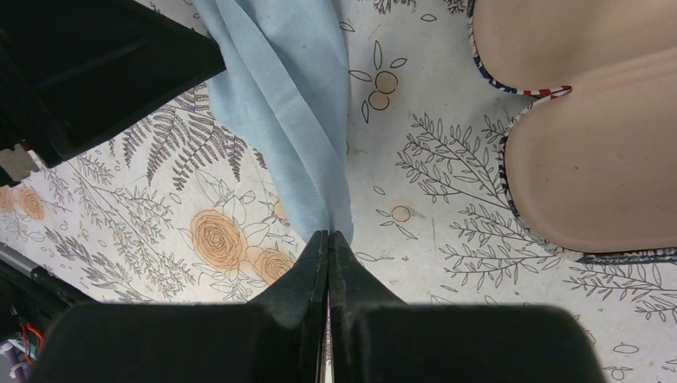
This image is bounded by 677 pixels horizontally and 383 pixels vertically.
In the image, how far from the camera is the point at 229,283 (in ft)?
0.75

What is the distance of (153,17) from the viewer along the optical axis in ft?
0.47

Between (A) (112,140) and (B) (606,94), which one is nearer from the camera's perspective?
(B) (606,94)

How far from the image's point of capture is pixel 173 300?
25.5 cm

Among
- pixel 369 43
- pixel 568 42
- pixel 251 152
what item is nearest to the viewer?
pixel 568 42

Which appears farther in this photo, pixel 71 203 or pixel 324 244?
pixel 71 203

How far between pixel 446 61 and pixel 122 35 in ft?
0.40

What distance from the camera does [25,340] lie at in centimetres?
33.2

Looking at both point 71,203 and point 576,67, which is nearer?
point 576,67

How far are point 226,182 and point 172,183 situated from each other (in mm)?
39

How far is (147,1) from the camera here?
0.597 feet

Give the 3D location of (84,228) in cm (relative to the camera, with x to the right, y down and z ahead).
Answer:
(-18.4, 2.7, 26.6)

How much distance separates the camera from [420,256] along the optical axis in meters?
0.18

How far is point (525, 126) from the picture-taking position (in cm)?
13.0

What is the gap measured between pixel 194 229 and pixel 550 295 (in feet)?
0.62

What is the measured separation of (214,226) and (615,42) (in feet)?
0.66

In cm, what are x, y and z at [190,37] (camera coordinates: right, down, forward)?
(-6.2, -6.4, 15.5)

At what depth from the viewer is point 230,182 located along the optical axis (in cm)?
20.2

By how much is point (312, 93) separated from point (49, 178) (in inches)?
8.77

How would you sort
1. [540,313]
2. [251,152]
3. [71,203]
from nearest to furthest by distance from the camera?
[540,313] → [251,152] → [71,203]

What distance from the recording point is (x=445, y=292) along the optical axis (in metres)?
0.18

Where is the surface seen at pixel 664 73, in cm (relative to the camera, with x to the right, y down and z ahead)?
(10.6, -3.8, 12.3)

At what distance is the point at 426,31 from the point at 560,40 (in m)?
0.05
